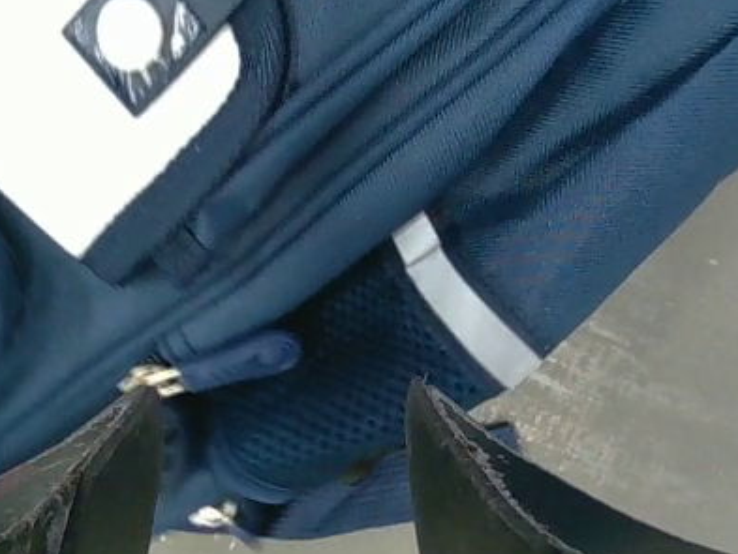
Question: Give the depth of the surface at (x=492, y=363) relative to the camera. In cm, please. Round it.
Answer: Approximately 17 centimeters.

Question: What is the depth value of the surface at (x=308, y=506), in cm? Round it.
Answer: Approximately 21 centimeters.

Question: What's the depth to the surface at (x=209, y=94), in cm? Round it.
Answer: Approximately 14 centimeters.

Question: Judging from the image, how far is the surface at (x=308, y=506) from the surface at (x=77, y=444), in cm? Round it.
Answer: Approximately 11 centimeters.

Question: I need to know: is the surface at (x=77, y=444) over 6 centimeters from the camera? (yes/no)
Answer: Yes.

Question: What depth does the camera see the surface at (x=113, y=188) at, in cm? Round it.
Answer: Approximately 15 centimeters.

